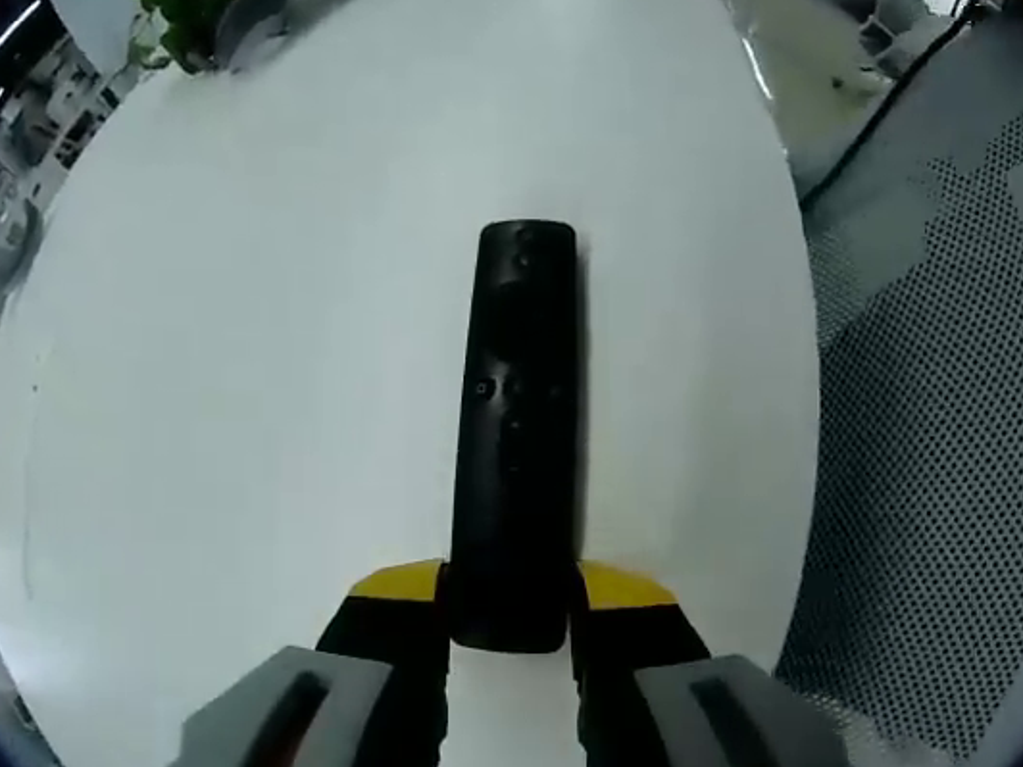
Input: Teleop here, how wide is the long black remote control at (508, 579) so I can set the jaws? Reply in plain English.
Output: The width across the long black remote control at (508, 579) works out to 3.4 cm.
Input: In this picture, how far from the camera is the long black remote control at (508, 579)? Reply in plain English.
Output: The camera's distance to the long black remote control at (508, 579) comes out to 10.3 cm.
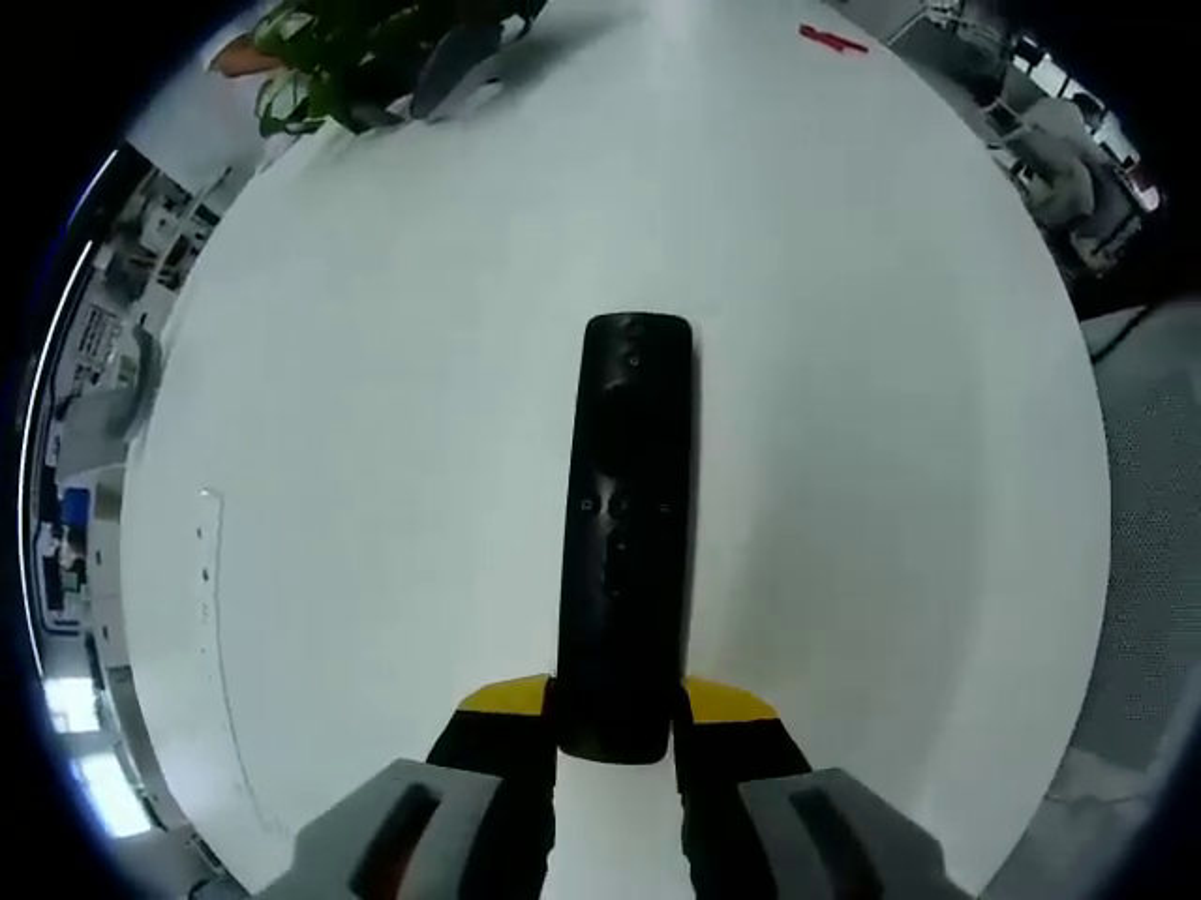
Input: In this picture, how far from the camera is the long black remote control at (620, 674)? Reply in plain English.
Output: The camera's distance to the long black remote control at (620, 674) comes out to 10.5 cm.
